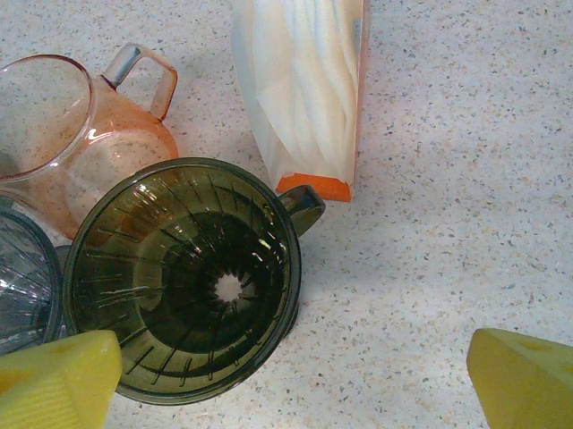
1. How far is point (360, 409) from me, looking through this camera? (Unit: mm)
200 millimeters.
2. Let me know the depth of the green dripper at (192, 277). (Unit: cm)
21.2 centimeters.
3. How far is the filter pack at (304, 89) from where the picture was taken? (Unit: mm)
180 millimeters.
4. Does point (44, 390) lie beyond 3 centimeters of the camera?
Yes.
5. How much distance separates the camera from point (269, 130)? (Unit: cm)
21.2 centimeters.
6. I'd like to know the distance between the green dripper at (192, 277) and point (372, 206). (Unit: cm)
12.4 centimeters.
